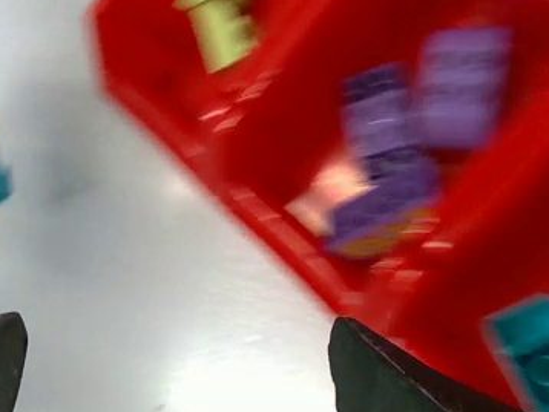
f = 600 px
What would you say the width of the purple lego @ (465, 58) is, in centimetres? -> 3.8 centimetres
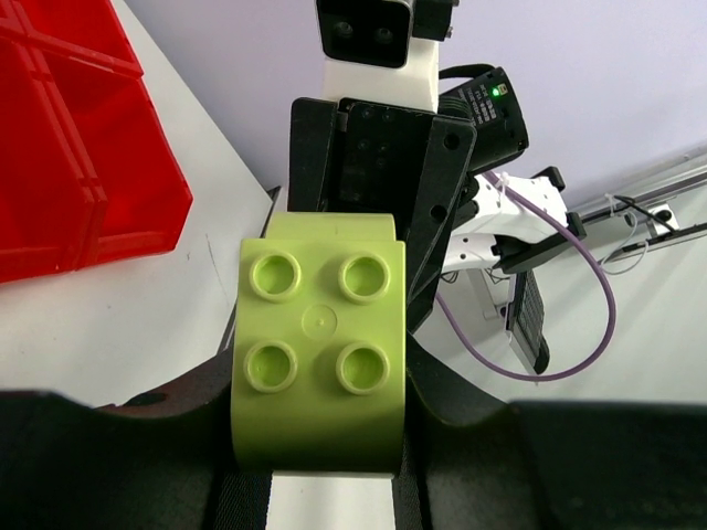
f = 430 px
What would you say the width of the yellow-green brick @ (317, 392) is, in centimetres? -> 3.2 centimetres
